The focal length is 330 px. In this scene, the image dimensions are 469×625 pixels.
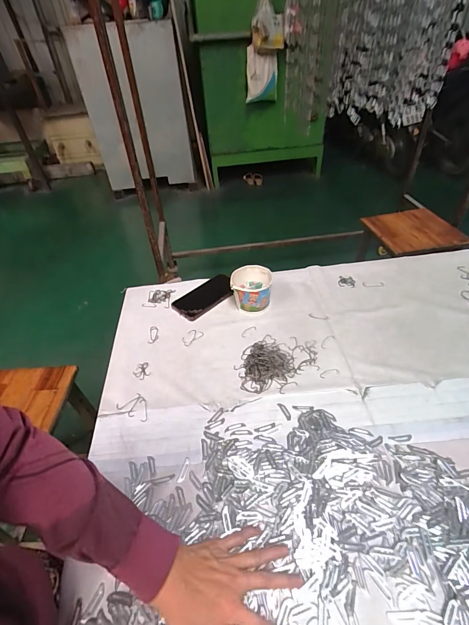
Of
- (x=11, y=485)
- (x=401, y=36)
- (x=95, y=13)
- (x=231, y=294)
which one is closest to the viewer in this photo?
(x=11, y=485)

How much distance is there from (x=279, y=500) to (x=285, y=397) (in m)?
0.17

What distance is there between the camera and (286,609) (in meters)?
0.37

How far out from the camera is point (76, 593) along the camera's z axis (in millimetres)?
388

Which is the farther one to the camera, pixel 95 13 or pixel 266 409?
pixel 95 13

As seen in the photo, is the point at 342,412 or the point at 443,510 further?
the point at 342,412

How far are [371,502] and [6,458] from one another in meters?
0.44

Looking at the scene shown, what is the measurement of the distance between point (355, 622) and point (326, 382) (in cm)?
32.1

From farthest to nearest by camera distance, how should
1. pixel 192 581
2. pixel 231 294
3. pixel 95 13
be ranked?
pixel 95 13, pixel 231 294, pixel 192 581

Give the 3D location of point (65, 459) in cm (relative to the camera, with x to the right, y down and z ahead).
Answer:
(-16.8, 14.6, 32.4)

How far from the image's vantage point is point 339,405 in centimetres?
55.9

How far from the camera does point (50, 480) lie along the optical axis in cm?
30.2

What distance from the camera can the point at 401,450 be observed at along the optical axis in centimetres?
49.7

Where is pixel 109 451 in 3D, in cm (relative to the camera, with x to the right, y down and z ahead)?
(-19.9, 22.2, 52.1)

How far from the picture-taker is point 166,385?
0.61 metres

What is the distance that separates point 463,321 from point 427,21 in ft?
5.05

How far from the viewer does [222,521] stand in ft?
1.43

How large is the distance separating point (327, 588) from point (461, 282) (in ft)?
2.43

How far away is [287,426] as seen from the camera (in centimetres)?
53.4

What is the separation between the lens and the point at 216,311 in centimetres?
76.0

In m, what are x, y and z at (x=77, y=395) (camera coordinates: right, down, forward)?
(-0.449, 0.237, 0.936)

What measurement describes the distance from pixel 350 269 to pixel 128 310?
57.6cm

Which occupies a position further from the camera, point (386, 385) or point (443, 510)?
point (386, 385)
